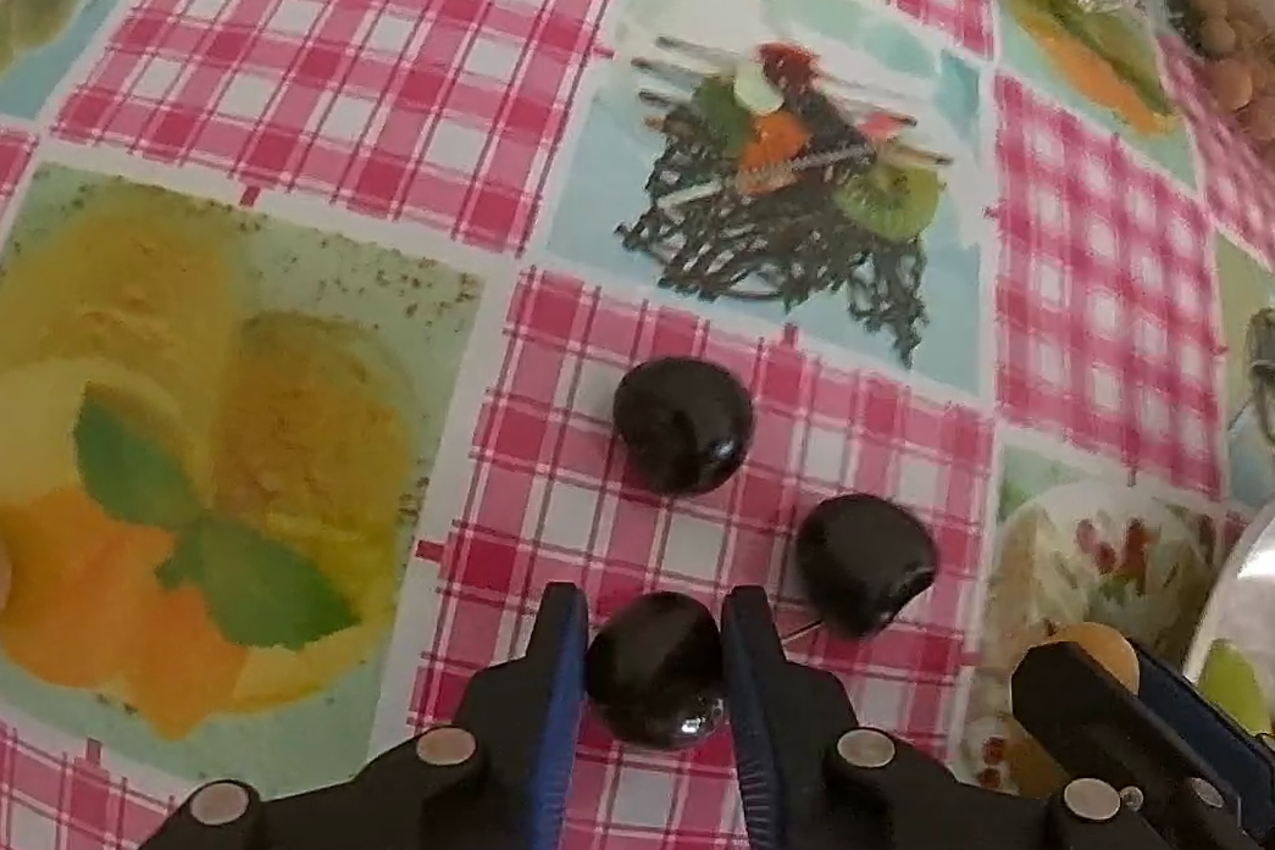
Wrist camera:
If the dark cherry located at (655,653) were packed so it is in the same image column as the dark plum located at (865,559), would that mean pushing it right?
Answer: Yes
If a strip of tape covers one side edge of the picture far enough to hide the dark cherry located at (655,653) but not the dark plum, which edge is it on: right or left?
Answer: Left
